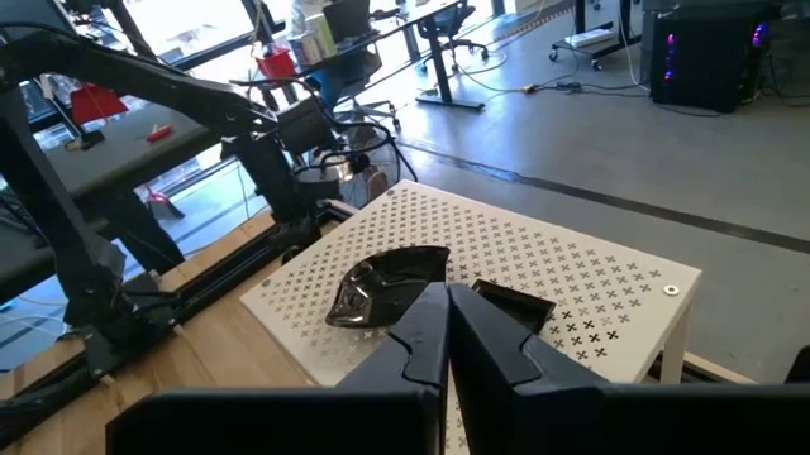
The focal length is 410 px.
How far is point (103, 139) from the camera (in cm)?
117.6
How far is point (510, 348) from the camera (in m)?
0.069
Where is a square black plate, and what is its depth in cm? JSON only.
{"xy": [529, 309], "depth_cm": 28.2}
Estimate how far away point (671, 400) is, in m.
0.035
